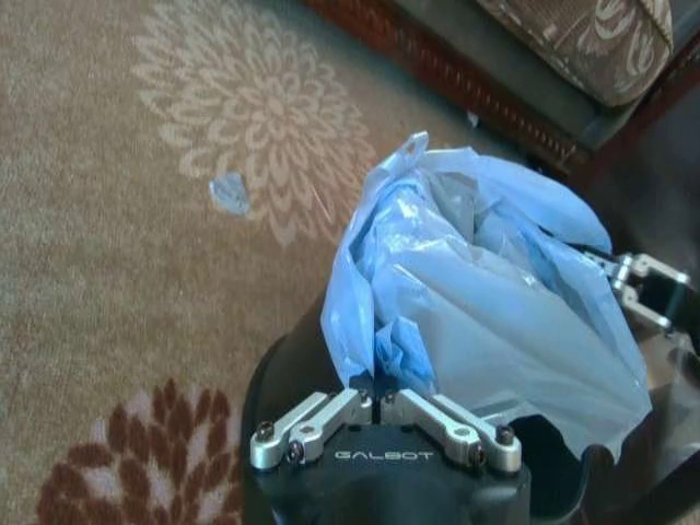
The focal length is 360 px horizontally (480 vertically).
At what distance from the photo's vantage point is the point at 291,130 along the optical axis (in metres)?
0.642

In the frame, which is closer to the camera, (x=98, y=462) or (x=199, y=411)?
(x=98, y=462)

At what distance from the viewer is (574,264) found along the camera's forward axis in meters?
0.295

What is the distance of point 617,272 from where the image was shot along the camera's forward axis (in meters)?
0.314

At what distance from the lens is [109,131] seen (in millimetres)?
448

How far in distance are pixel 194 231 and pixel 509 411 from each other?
40.1cm

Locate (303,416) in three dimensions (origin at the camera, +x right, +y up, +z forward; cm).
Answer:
(-2.0, -4.3, 13.9)

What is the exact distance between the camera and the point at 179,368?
388 millimetres

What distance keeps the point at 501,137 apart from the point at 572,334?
1153 mm

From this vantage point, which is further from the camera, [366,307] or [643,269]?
[643,269]

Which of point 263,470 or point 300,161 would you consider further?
point 300,161

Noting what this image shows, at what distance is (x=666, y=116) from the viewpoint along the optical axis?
21.83 inches

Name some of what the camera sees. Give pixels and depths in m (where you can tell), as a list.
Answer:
- garbage bag (492, 307): 0.217 m
- trash bin (282, 371)

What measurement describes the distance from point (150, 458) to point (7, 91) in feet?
1.142

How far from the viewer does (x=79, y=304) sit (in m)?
0.357

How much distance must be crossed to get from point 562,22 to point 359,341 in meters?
0.803

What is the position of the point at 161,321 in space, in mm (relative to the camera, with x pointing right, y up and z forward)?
(-217, -45, 397)

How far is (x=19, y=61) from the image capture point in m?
0.418
